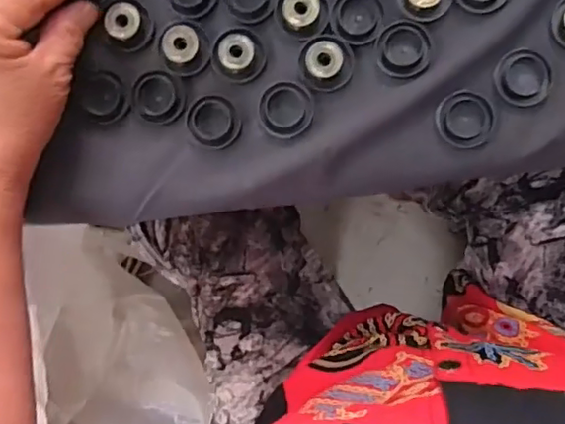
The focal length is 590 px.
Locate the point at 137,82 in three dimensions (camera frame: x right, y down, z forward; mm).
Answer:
(-86, -78, 384)

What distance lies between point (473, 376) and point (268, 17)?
0.252 metres

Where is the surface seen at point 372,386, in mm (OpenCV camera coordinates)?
(60, 115, 374)

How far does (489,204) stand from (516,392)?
0.541ft

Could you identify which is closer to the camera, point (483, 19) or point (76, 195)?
point (483, 19)

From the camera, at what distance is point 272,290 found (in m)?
0.467

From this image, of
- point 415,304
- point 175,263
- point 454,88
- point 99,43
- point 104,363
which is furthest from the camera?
point 415,304

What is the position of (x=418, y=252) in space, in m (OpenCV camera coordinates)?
(0.198, 0.059, 0.822)

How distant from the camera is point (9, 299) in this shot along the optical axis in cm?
35.9

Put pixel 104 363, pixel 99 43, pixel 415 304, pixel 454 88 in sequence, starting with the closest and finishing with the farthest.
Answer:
pixel 454 88, pixel 99 43, pixel 104 363, pixel 415 304

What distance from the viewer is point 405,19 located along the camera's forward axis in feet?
1.176

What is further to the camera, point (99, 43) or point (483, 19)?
point (99, 43)

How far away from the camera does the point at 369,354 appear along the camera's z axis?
42.3 cm

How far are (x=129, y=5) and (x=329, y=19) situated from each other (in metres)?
0.121

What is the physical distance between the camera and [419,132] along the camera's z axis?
1.167 ft

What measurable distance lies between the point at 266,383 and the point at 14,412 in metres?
0.180

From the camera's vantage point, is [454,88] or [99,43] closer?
[454,88]

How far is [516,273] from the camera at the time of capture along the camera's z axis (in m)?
0.424

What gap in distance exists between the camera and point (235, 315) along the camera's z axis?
465 millimetres

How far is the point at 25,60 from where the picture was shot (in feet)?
1.131

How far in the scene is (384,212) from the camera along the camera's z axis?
84.0 centimetres

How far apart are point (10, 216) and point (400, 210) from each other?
575 millimetres

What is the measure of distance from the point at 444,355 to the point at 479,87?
0.171m
